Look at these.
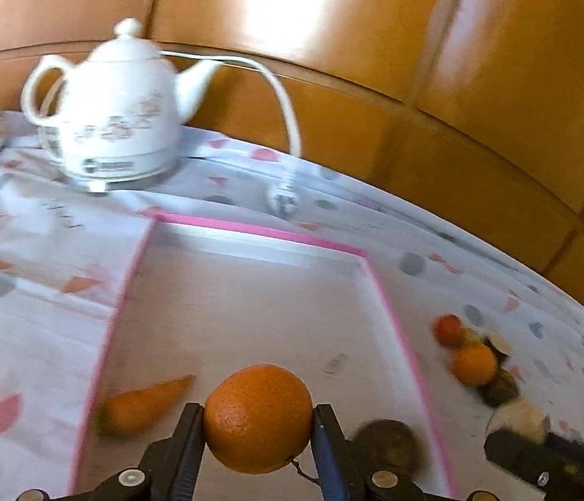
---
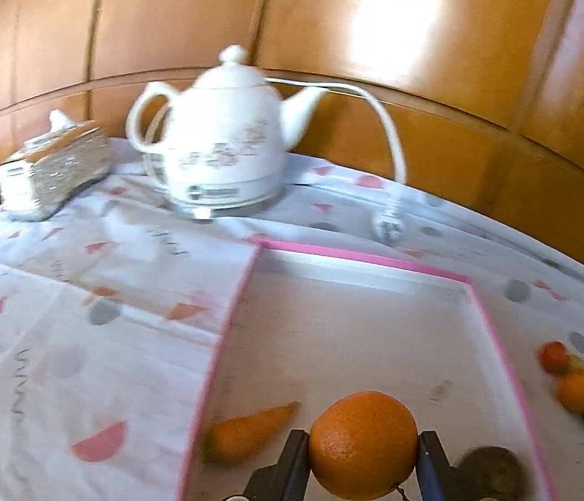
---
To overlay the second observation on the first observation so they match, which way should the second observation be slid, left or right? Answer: left
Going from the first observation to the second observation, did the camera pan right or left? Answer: left
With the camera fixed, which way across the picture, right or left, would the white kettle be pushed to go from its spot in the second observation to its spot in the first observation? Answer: left
